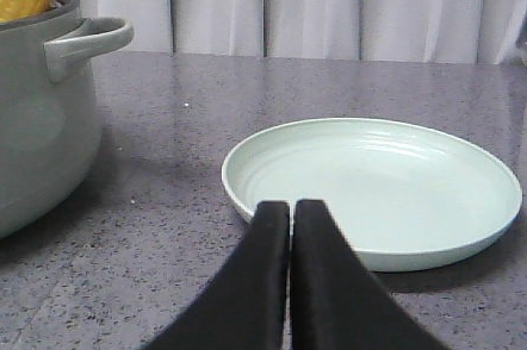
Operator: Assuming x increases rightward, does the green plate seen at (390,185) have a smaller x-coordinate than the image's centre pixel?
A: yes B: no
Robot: B
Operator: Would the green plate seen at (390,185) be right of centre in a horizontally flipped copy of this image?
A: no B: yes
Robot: A
